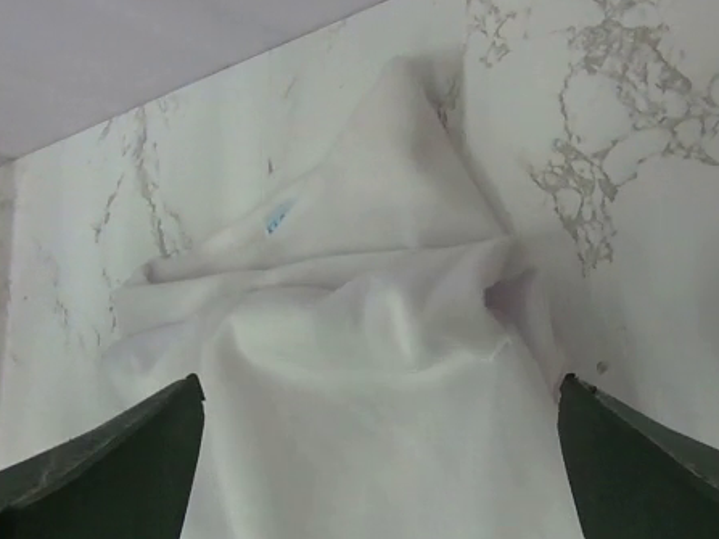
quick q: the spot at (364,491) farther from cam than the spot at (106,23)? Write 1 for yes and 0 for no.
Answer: 0
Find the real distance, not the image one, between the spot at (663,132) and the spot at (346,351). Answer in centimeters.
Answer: 13.3cm
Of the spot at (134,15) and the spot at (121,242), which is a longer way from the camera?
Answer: the spot at (121,242)
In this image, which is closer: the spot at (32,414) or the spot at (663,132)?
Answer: the spot at (663,132)
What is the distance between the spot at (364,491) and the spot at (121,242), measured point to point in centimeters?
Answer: 22.4cm
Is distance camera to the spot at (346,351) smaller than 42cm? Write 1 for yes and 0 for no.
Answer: 1
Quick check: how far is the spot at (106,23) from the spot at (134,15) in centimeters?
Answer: 1.6cm
